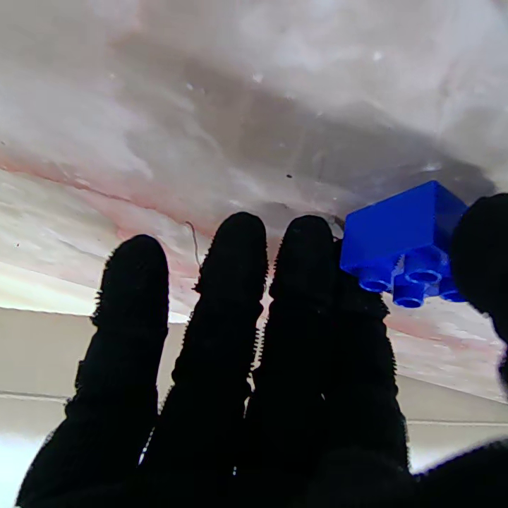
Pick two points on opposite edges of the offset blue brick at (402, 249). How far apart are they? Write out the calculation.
Physical span ≈ 3.3 cm
Opposite edges: (401, 305), (404, 191)
Apparent span = √((404 − 401)² + (305 − 191)²) = 114 px
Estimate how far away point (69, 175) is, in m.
0.144
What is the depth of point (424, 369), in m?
0.308
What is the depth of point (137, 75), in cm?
9.1
